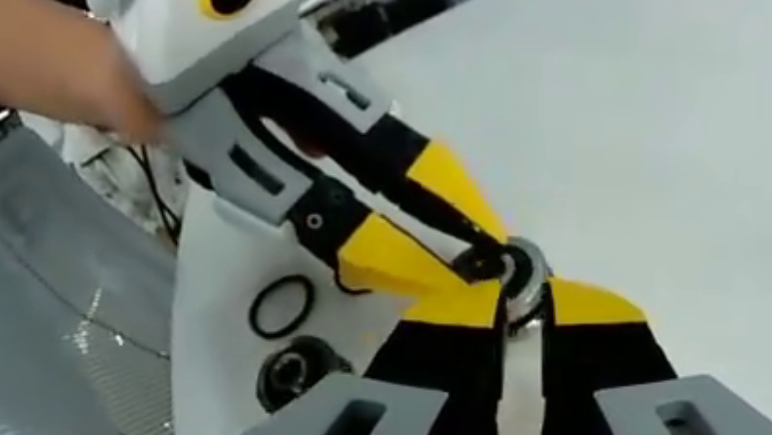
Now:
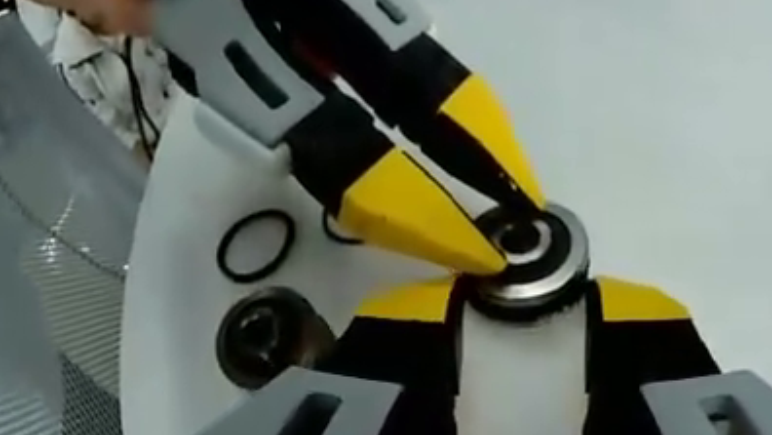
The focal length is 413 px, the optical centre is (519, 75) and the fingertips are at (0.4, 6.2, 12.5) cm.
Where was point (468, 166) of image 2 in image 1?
[439, 217]
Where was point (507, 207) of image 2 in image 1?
[478, 246]
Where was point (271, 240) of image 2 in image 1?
[295, 300]
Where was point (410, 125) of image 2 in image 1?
[388, 190]
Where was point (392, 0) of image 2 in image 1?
[357, 89]
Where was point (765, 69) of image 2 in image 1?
[725, 75]
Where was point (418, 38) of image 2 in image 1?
[381, 119]
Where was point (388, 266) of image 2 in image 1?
[396, 306]
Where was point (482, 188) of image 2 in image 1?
[455, 233]
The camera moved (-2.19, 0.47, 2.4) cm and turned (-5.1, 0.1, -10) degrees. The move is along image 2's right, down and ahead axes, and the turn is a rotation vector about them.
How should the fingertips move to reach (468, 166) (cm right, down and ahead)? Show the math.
In image 1: (439, 217)
Lens distortion: too large to triangulate
Depth by eye ≈ 13.2 cm
Right of the camera = (x − centre x) × depth ÷ focal length = (468 − 519) × 13.2 ÷ 413 = -1.6 cm
Down from the camera = (y − centre y) × depth ÷ focal length = (166 − 75) × 13.2 ÷ 413 = 2.9 cm
Offset = (right, down, depth) − fingertips = (-1.6, 2.9, 13.2) − (0.4, 6.2, 12.5) = (-2.0, -3.3, 0.7) cm
Would the fingertips close on that exact spot? no
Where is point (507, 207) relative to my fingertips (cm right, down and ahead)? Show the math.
In image 1: (478, 246)
Lens distortion: too large to triangulate
Depth by eye ≈ 13.3 cm
Right of the camera = (x − centre x) × depth ÷ focal length = (507 − 519) × 13.3 ÷ 413 = -0.4 cm
Down from the camera = (y − centre y) × depth ÷ focal length = (207 − 75) × 13.3 ÷ 413 = 4.3 cm
Offset = (right, down, depth) − fingertips = (-0.4, 4.3, 13.3) − (0.4, 6.2, 12.5) = (-0.8, -1.9, 0.8) cm
Would the fingertips close on that exact spot? maybe
